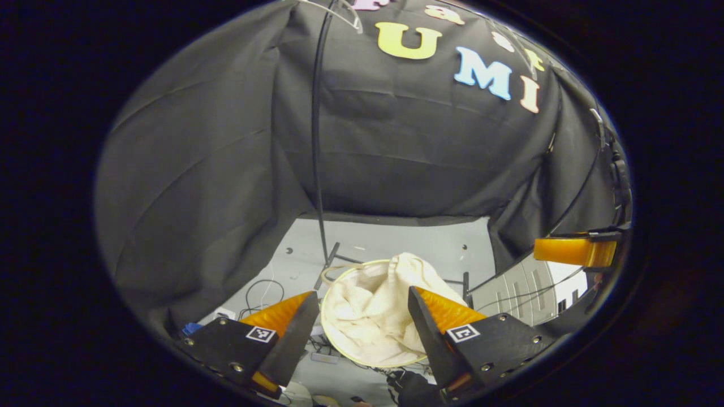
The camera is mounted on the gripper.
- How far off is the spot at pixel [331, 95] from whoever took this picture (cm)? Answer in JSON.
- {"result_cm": 71.6}
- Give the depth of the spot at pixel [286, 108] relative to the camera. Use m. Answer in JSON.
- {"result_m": 0.747}
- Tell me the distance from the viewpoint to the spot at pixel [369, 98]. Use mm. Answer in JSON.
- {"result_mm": 726}
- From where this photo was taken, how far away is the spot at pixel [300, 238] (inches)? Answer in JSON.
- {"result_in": 50.1}
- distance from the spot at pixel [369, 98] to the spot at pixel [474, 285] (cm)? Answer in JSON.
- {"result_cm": 143.2}
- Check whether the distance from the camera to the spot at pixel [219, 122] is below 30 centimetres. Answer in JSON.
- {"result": false}
